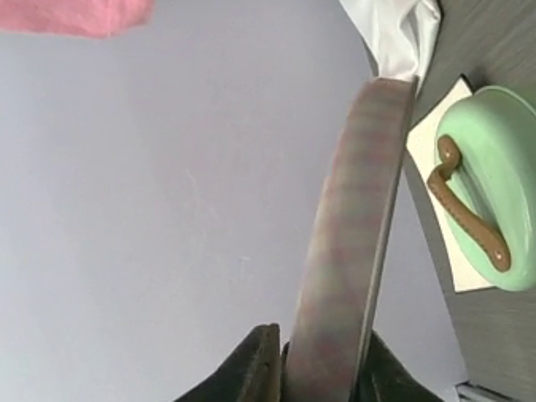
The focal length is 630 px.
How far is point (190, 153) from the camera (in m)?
0.925
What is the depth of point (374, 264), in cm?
11.8
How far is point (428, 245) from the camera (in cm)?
96.4
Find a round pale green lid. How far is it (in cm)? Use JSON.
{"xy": [511, 180], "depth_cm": 29.0}
